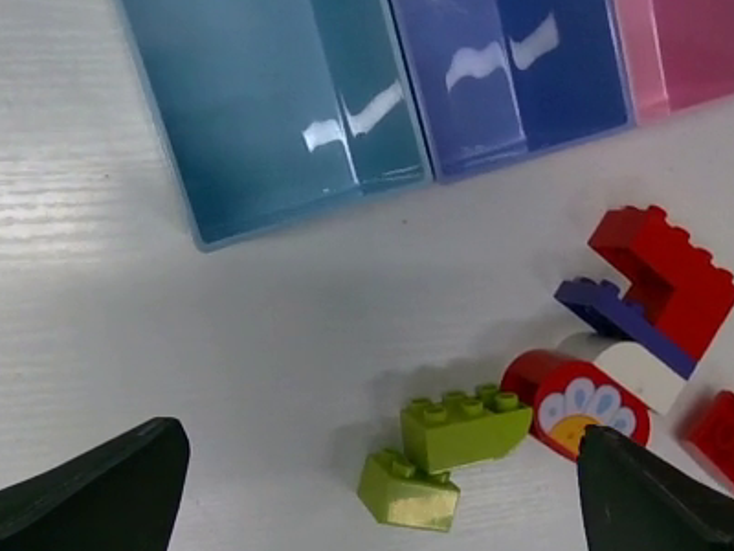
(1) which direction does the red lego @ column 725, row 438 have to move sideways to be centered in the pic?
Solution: Left
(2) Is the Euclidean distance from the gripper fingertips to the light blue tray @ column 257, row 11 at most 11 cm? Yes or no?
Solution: No
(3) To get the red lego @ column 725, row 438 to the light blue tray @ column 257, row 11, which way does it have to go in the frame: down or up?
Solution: Up
